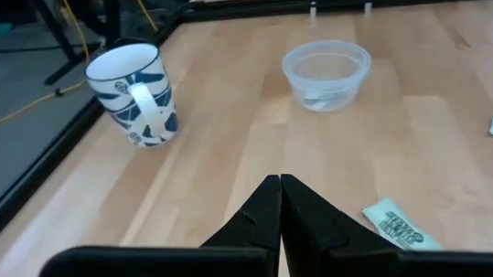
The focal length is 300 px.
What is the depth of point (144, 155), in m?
0.367
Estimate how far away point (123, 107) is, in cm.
32.4
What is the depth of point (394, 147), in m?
0.315
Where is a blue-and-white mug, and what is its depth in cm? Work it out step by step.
Position in the image: (131, 58)
Edges: (117, 47), (149, 146)
Size in the image = √((149 - 117)² + (146 - 47)²) = 104 px
True size ≈ 12.6 cm
Distance from the camera = focal length × true size / size in the image = 300 × 12.6 / 104 = 36.3 cm
